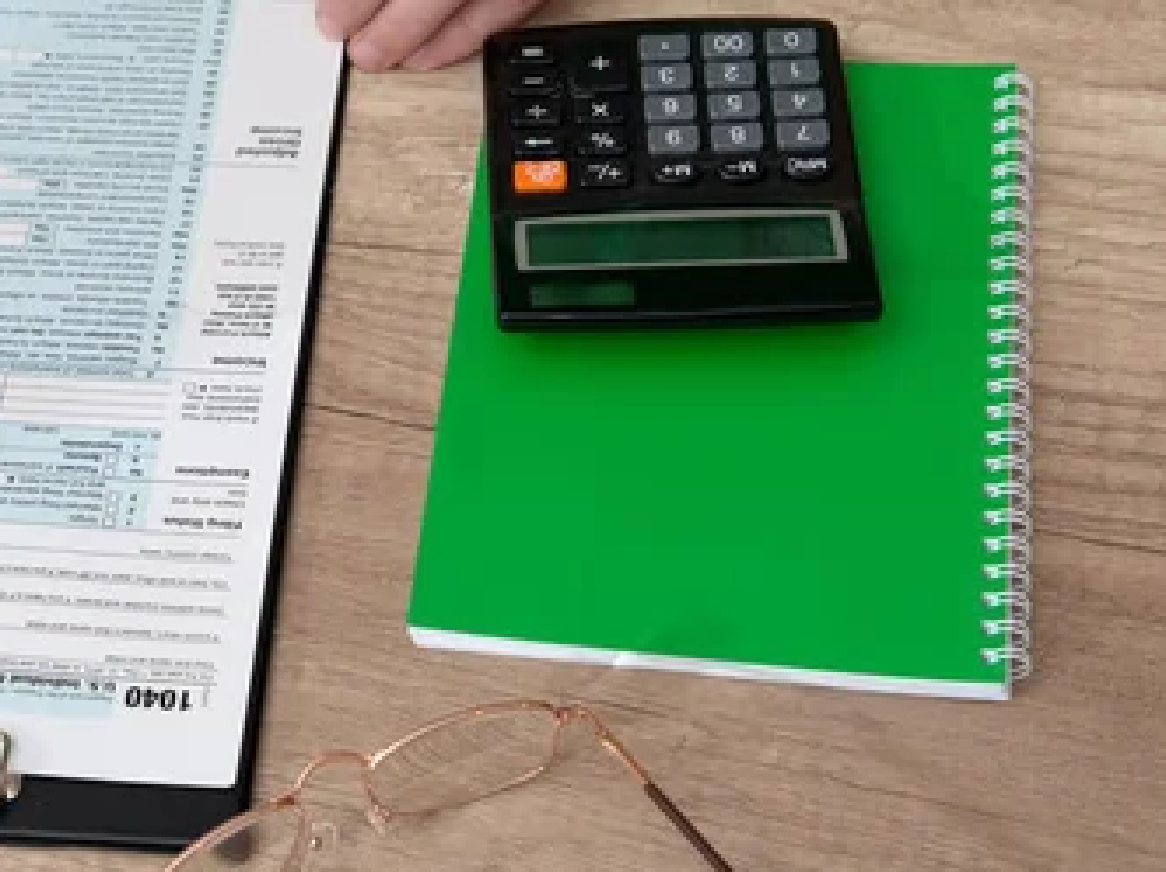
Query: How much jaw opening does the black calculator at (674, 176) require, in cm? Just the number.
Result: 11
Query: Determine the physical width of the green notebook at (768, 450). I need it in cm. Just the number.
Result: 18
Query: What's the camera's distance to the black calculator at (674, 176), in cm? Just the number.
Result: 96
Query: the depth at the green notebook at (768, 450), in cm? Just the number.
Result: 93
